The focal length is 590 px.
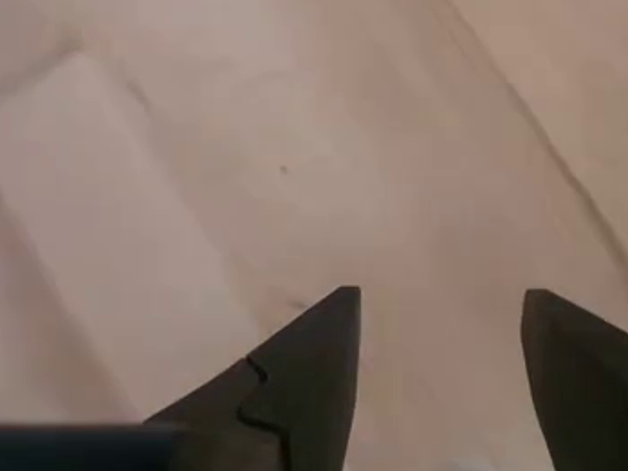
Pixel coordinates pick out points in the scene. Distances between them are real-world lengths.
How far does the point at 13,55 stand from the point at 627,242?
0.582ft

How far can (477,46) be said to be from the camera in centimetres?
15.4

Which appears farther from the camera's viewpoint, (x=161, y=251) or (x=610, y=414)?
(x=161, y=251)

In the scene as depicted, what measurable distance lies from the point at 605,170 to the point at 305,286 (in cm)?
8.6

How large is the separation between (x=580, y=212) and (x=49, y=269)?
0.14 meters

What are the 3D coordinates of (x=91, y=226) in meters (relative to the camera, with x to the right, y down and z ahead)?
(-0.060, -0.003, 0.170)

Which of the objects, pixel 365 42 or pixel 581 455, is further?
pixel 365 42

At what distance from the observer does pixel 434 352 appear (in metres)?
0.15

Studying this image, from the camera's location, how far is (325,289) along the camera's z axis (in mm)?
159

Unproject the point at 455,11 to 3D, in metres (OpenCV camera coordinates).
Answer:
(0.039, -0.062, 0.155)

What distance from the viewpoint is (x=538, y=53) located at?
15.1 cm

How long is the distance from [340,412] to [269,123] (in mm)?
95

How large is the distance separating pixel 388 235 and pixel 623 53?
0.08m

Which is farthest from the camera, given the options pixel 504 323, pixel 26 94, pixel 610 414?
pixel 26 94

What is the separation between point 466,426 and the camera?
0.15m

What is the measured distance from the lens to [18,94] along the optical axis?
17.5 cm

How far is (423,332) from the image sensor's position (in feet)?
0.51

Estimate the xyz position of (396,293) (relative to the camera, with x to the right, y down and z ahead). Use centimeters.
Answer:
(2.2, 1.5, 15.6)

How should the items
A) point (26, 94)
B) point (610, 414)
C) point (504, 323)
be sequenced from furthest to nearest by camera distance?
point (26, 94) > point (504, 323) > point (610, 414)

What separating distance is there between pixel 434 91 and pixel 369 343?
7.0cm

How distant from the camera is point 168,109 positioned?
0.550 ft

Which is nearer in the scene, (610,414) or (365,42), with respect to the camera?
(610,414)

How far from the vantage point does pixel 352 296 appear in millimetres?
101
